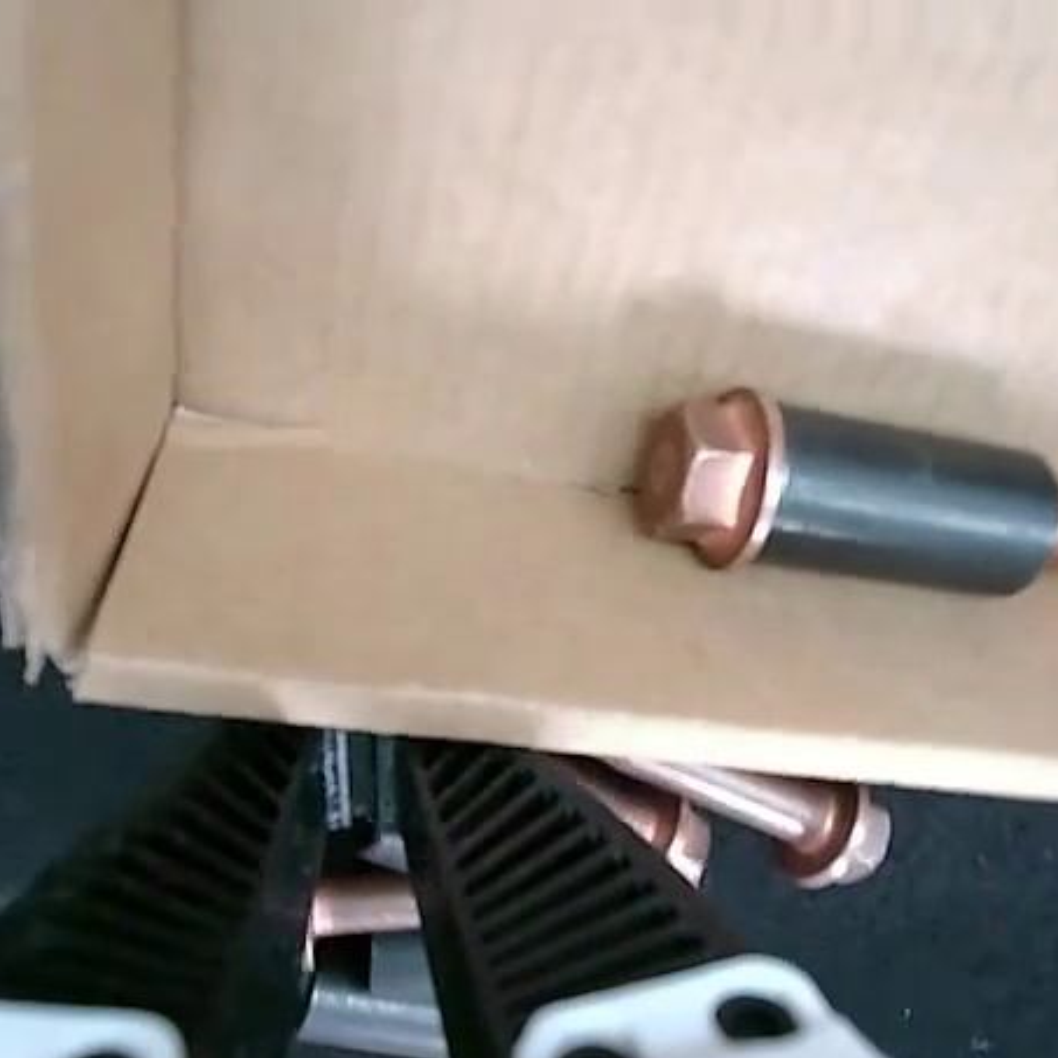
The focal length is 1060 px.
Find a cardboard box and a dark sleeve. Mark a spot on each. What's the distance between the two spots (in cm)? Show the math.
Cardboard box: at (437, 608), depth ≈ 11.8 cm
Dark sleeve: at (884, 503), depth ≈ 12.4 cm
Gap in the image plane ≈ 5.3 cm
Depth gap = 12.4 - 11.8 = 0.6 cm
Total distance = √(gap in the image plane² + depth gap²) = √(5.3² + 0.6²) = 5.3 cm
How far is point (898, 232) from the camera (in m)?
0.12
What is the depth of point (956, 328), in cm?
13.2
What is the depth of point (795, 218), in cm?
12.3
